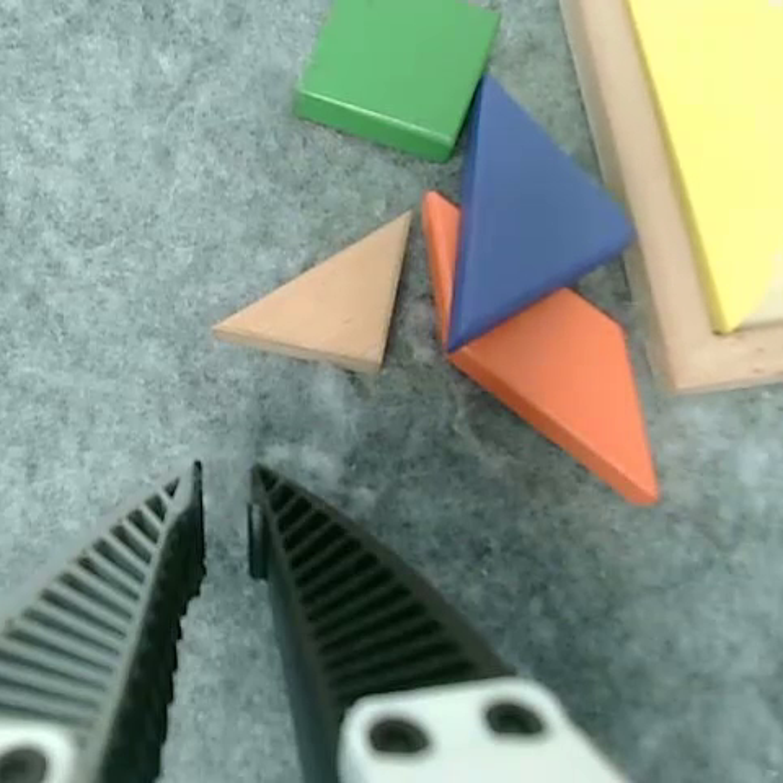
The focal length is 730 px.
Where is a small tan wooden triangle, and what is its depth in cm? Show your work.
Location: (335, 309)
Edge pixels: (310, 267), (370, 370)
Apparent size = sqrt((370 - 310)**2 + (370 - 267)**2) = 119 px
Physical size ~ 2.4 cm
Depth = focal length * physical size / apparent size = 730 * 2.4 / 119 = 14.7 cm
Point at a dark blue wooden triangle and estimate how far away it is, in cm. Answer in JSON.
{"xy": [522, 214], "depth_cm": 14.6}
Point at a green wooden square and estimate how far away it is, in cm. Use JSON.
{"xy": [400, 67], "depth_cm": 15.7}
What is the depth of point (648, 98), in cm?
15.5
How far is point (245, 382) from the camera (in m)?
0.156
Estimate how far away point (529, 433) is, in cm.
15.0
